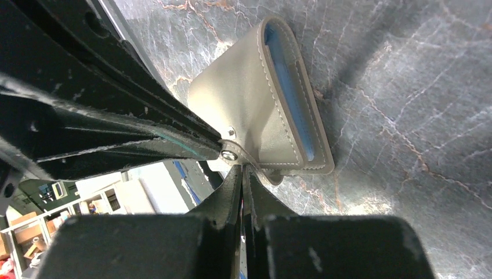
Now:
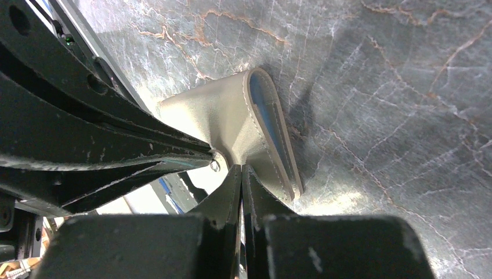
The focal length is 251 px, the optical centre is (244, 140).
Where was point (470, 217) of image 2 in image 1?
out of view
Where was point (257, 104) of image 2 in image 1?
[275, 62]
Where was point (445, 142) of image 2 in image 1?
out of view
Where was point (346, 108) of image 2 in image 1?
[377, 60]
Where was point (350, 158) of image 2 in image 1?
[379, 119]
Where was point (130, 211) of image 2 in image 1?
[148, 199]
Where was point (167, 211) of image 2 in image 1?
[181, 196]
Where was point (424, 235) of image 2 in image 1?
[467, 208]
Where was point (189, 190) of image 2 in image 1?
[204, 173]
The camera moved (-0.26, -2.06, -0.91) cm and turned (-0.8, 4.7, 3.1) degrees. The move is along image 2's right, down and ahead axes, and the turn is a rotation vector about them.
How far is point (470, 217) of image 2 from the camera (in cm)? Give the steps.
In image 1: out of view, so can't triangulate
Depth ≈ 8.7 cm
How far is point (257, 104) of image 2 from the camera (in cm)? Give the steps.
In image 1: (275, 62)
Lens distortion: small
Without the rotation = (275, 62) rotated by (0.8, -4.7, -3.1) degrees = (250, 58)
Disparity in y = 58 - 104 = -46 px
Pixels from centre = 58 - 140 = -82 px
Depth = (focal length * move down - pixels from centre * move ahead) / disparity = (251 * (-2.06) - (-82) * (-0.91)) / (-46) = (-517.06 - 74.62) / (-46) = -591.68 / (-46) = 12.9 cm
